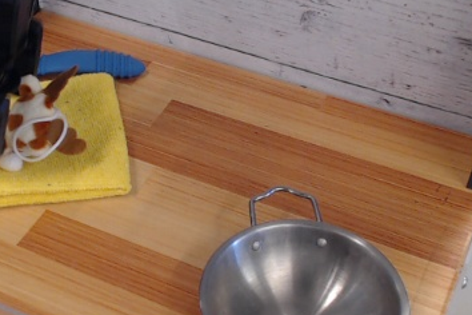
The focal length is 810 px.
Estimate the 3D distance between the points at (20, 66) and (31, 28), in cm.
2.8
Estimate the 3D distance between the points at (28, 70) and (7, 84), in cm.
2.1
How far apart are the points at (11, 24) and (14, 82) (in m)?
0.090
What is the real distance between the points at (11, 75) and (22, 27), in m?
0.074
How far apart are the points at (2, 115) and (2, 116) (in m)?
0.001
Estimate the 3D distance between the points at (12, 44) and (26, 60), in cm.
6.3
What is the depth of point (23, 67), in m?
0.489
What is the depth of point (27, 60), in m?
0.484
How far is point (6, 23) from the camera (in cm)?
41.2
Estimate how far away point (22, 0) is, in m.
0.405
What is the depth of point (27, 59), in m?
0.484
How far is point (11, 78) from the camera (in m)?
0.497
